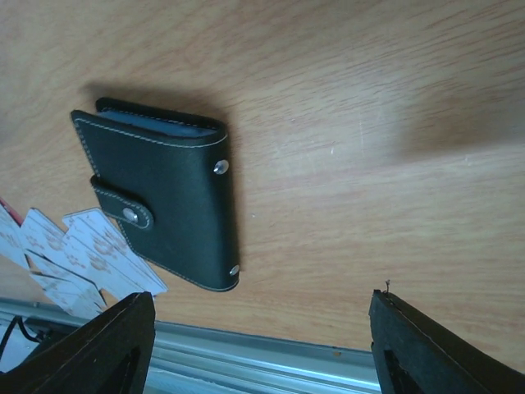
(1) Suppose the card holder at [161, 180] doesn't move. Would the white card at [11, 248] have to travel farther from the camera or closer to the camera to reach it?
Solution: Closer.
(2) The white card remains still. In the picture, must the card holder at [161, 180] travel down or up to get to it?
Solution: Down.
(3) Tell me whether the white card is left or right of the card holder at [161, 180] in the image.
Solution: Left.
